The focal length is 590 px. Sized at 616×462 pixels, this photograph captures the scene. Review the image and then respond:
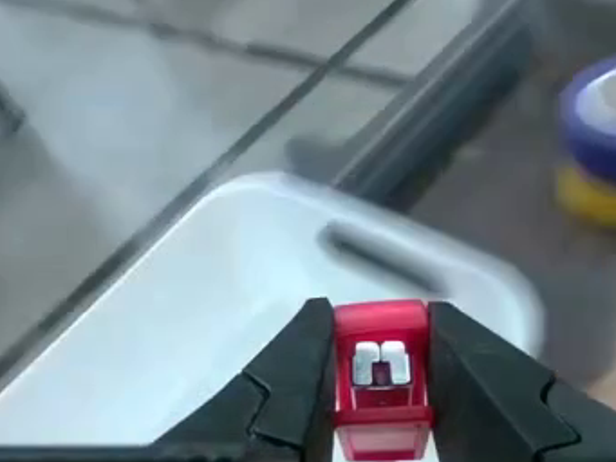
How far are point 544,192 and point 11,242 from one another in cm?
219.3

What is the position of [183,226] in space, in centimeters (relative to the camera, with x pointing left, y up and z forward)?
(5.1, 0.2, 24.5)

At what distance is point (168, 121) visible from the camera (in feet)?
7.866

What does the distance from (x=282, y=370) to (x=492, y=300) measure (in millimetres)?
111

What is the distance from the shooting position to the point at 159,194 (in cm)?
205.7

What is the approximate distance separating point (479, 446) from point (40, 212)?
7.817 feet

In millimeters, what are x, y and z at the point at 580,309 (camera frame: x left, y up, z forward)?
(-117, -34, 244)

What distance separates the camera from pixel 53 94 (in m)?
2.952

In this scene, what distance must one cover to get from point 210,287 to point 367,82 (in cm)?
197.1

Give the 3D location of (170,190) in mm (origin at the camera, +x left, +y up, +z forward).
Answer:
(474, 140, 2054)

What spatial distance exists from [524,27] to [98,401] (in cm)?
30.1

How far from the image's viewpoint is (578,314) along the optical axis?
0.243 meters

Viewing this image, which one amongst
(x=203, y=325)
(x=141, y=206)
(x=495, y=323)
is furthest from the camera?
(x=141, y=206)

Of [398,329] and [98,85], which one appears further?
[98,85]

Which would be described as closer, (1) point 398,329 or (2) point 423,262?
(1) point 398,329

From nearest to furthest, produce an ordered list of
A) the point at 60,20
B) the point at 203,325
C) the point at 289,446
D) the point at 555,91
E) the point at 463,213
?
the point at 289,446, the point at 203,325, the point at 463,213, the point at 555,91, the point at 60,20

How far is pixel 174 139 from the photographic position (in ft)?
7.478

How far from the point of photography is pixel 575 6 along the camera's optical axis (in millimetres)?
310

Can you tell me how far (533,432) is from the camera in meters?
0.062

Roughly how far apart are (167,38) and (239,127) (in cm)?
108.1

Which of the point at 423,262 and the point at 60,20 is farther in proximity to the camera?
the point at 60,20

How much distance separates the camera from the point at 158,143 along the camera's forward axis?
7.539ft

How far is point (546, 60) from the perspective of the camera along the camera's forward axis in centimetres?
35.3
